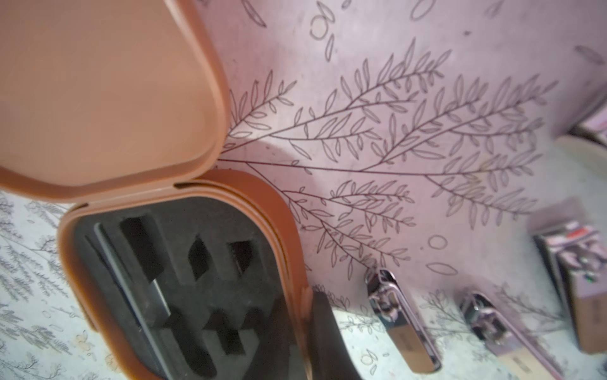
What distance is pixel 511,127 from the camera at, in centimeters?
6.7 centimeters
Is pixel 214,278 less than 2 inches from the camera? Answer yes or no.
no
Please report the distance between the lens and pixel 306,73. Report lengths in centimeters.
7.3 centimeters
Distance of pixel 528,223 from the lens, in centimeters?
7.4 centimeters
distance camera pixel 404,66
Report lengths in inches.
2.6 inches
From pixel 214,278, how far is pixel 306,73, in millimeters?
86 millimeters
